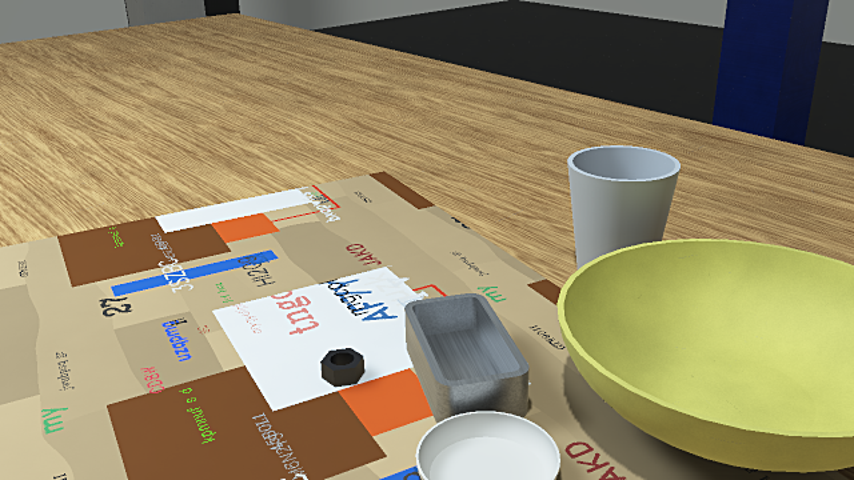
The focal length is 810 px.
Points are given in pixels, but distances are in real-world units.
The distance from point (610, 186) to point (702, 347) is 4.0 in.
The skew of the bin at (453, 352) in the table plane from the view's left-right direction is 77 degrees.
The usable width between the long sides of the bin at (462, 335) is 1.4 in.
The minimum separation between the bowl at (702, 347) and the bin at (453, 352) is 0.8 in.
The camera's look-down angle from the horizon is 24 degrees.
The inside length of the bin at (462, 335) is 3.0 in.
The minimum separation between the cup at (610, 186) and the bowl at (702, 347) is 1.0 in.
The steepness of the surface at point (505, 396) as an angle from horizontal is 90 degrees.
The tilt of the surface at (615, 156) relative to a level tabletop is 82 degrees.
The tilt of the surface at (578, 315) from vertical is 28 degrees.
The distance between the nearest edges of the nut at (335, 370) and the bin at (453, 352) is 1.0 in.
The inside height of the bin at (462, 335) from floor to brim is 0.8 in.
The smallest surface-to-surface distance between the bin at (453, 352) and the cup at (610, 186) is 3.4 in.
